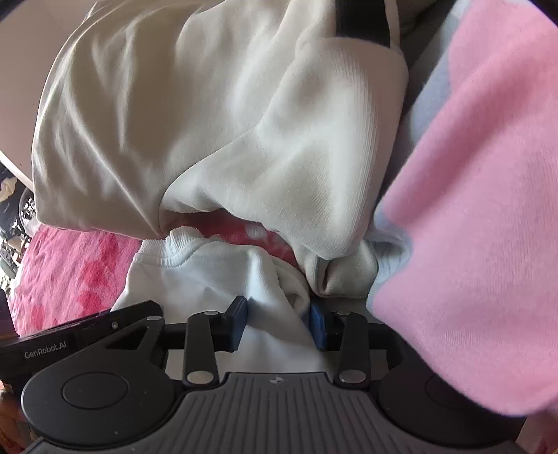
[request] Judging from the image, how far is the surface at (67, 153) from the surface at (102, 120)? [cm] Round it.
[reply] Approx. 7 cm
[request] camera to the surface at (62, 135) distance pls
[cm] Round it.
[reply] Approx. 18 cm
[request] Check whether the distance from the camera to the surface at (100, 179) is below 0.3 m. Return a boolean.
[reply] True
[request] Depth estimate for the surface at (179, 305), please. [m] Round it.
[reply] Approx. 0.17 m
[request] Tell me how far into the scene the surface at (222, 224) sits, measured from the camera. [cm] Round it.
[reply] Approx. 20 cm
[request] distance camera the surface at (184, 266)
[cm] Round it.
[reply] Approx. 17 cm
